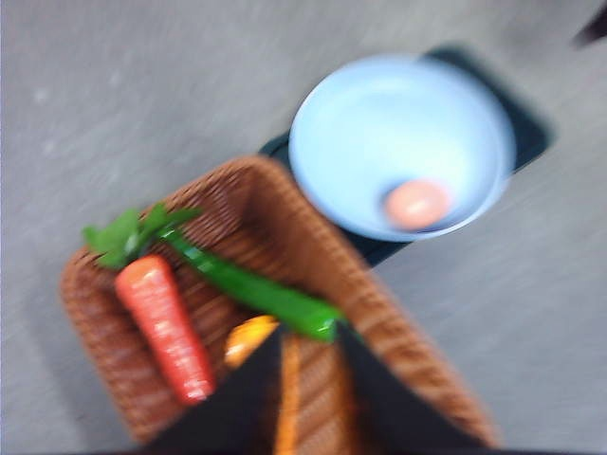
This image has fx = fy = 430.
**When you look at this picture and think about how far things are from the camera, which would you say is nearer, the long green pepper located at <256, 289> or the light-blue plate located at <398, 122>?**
the long green pepper

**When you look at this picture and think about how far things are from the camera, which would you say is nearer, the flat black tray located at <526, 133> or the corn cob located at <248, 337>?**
the corn cob

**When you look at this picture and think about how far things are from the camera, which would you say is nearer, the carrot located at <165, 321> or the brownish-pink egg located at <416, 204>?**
the carrot

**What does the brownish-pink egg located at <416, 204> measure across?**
about 54 mm

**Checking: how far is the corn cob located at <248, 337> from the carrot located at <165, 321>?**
about 67 mm

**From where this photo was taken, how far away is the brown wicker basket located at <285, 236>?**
about 379 mm

